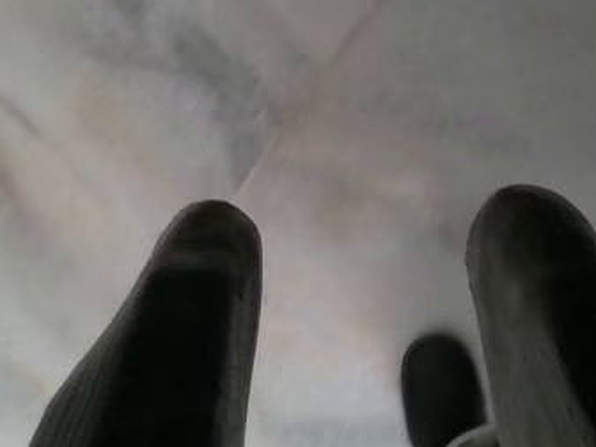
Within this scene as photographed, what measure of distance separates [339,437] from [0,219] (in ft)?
1.191

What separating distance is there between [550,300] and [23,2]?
677mm

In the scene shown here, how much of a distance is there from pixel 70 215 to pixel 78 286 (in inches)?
2.54

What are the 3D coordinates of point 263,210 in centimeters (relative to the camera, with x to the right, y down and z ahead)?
(-3.0, -1.2, 65.5)

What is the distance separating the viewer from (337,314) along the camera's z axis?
0.656m

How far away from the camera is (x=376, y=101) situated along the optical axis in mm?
645

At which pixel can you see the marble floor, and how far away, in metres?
(100, 36), 0.655 metres

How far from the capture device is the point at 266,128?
0.651 metres

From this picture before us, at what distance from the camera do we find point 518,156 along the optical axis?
64.3cm

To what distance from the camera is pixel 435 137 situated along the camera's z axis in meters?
0.645

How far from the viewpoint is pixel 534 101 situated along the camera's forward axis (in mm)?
640

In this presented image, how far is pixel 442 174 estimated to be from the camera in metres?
0.647

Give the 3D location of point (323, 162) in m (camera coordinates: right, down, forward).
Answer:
(0.023, -0.055, 0.650)

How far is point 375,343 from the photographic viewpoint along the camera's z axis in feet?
2.152

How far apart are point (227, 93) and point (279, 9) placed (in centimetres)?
8.8
